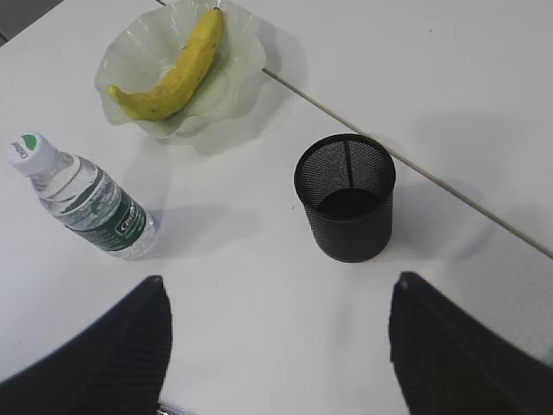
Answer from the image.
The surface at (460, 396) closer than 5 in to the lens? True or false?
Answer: True
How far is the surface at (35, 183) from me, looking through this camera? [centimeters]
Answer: Approximately 37.8 cm
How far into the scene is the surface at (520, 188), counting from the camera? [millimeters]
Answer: Approximately 437 mm
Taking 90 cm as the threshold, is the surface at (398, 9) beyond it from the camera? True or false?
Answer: False
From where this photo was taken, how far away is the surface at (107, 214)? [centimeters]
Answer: Approximately 42.2 cm
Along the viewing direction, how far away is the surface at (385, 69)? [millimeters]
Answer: Approximately 542 mm
